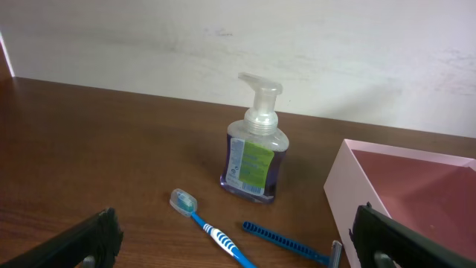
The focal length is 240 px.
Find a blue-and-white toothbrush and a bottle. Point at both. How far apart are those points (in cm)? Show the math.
Blue-and-white toothbrush: at (184, 203), depth ~ 29.9 cm
Bottle: at (256, 141), depth ~ 29.2 cm
Offset across the image ~ 11.9 cm
Depth offset = 29.9 - 29.2 = 0.7 cm
Distance = sqrt(offset across the image**2 + depth offset**2) = sqrt(11.9**2 + 0.7**2) = 11.9 cm
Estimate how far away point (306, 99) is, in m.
0.621
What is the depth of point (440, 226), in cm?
34.5
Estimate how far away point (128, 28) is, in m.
0.542
